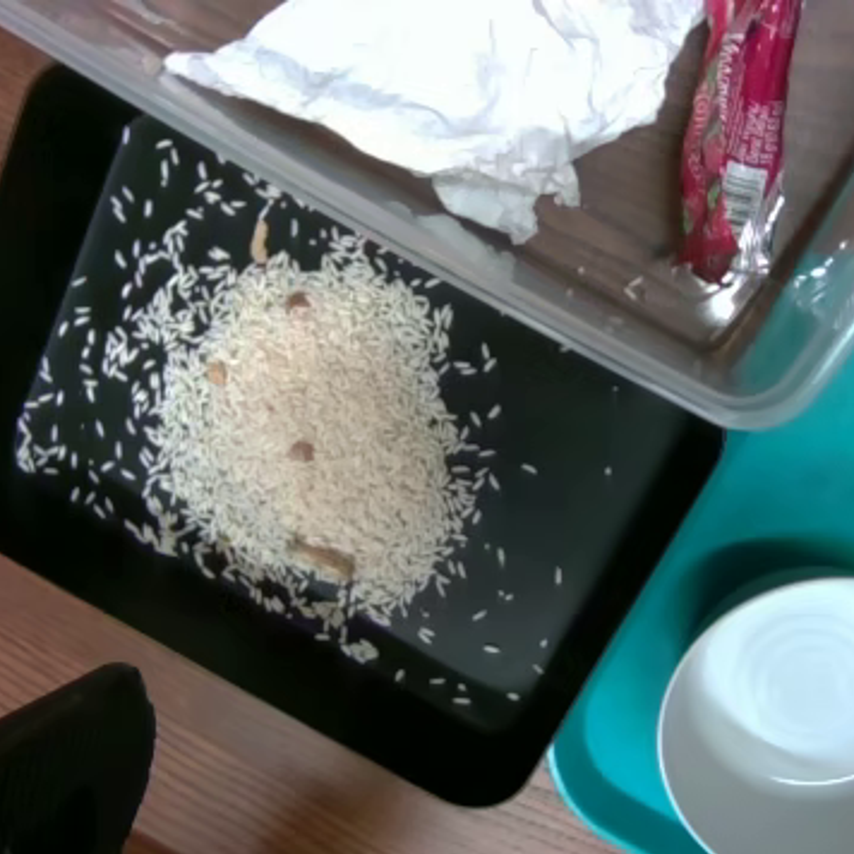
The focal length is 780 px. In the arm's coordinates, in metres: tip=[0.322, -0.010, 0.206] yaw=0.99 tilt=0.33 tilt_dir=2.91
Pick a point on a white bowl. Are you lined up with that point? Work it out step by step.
White bowl: pixel (795, 675)
Where the gripper would land: (594, 433)
Gap right in the image ≈ 0.081 m
Gap up in the image ≈ -0.093 m
Image right, in the arm's axes = (cos(yaw), sin(yaw)) = (cos(0.99), sin(0.99)) = (0.549, 0.836)
Image up, in the arm's axes = (-sin(yaw), cos(yaw)) = (-0.836, 0.549)
Move = gap right × image right + gap up × image up = 0.081 × (0.549, 0.836) + (-0.093) × (-0.836, 0.549) = (0.122, 0.017) m
Goal = tip + move = (0.322, -0.010) + (0.122, 0.017) = (0.444, 0.007) m
Distance to move = √(0.122² + 0.017²) = 0.123 m
Lined up (within 0.02 m)? 0.123 ≥ 0.02, so no
